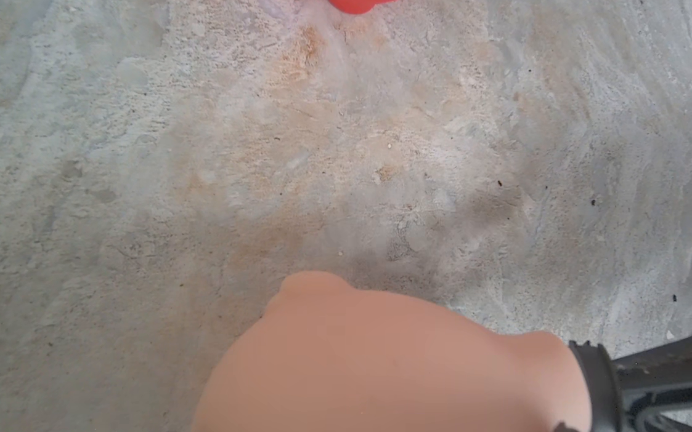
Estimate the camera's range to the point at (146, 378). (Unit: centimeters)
~14.5 cm.
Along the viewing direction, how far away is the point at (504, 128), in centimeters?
~20.8 cm.
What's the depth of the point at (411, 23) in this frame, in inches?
~7.6 in.
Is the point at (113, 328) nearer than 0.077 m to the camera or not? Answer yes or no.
No.
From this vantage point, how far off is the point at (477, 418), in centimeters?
~8.2 cm.
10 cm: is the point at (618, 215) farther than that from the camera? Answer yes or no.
Yes.
